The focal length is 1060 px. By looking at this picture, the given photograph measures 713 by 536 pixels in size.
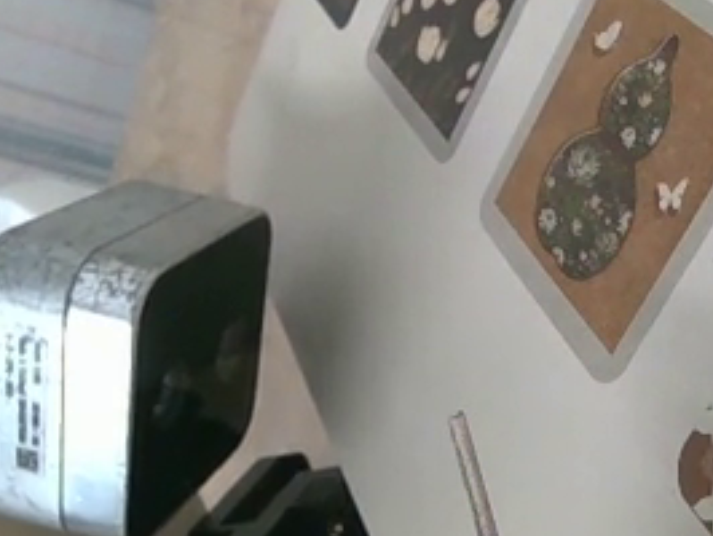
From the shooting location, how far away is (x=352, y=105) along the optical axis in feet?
0.60

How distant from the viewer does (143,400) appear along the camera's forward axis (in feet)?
0.47

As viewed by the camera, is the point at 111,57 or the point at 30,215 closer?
the point at 30,215

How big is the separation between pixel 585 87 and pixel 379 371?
55 millimetres

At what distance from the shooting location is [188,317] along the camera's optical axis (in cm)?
15.0

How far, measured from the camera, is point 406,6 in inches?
6.75

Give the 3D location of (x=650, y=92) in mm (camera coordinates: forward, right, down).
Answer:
(114, 32, -19)

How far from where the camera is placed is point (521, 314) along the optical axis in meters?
0.13

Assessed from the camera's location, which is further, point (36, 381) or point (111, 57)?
point (111, 57)

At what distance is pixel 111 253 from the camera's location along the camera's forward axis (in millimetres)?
143

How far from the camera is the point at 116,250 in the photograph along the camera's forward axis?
0.474 ft

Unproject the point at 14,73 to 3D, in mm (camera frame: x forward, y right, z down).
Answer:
(707, -209, -120)

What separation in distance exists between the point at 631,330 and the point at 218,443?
7.9 cm

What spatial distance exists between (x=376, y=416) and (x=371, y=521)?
0.049ft

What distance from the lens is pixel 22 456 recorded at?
0.15 m

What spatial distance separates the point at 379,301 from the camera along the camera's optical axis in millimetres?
161

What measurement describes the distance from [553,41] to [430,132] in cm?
2.8

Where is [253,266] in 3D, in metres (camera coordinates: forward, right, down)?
(0.168, -0.015, 0.000)

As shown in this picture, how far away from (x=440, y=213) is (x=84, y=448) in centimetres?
5.7

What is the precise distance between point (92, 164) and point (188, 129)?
0.20 m
